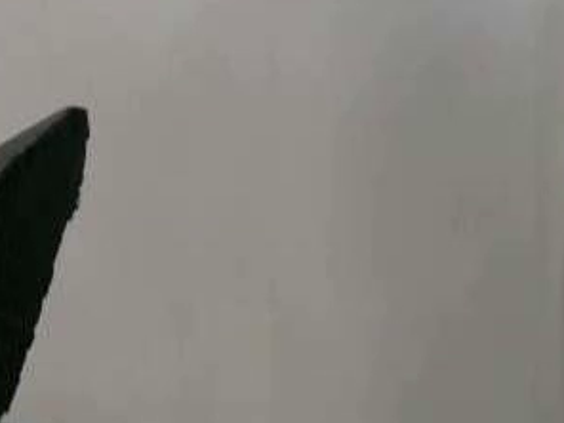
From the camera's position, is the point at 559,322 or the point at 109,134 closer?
the point at 559,322

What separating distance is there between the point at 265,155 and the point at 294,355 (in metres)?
0.15

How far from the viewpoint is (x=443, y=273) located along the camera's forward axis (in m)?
0.54

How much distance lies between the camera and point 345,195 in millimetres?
547

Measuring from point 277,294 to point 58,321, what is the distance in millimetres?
255

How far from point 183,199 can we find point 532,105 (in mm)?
315

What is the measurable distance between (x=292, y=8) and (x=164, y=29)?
0.12 metres

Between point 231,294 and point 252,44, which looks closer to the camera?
point 252,44

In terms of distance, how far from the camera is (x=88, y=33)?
0.57 meters

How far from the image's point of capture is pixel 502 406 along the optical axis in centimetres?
56.3

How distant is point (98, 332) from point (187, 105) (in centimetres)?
22.6

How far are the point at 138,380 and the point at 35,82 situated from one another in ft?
0.84

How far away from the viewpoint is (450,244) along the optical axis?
534 millimetres

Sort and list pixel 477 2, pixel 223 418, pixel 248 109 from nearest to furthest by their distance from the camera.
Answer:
pixel 477 2 → pixel 248 109 → pixel 223 418

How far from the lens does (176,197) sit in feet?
1.95

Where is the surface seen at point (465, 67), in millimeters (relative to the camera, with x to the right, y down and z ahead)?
(146, -86, 488)

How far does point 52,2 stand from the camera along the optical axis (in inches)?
22.60

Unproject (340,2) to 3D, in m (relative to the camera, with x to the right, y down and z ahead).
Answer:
(0.048, -0.129, 0.501)

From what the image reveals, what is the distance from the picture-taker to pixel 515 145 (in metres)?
0.49

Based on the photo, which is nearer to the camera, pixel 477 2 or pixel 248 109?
pixel 477 2

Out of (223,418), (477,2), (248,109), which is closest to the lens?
(477,2)

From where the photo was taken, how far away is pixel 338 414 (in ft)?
2.01

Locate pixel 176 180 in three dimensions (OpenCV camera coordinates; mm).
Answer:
(-101, -23, 590)
